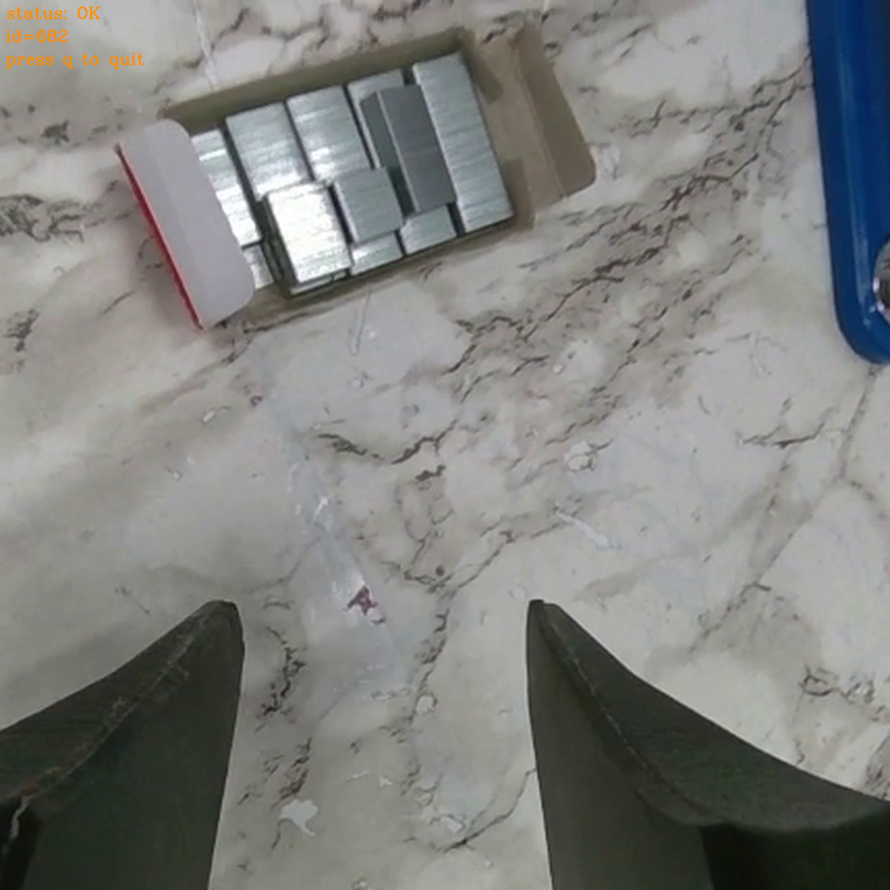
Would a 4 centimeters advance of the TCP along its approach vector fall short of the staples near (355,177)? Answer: Yep
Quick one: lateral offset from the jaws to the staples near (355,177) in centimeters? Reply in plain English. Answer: 0.6 centimeters to the left, roughly.
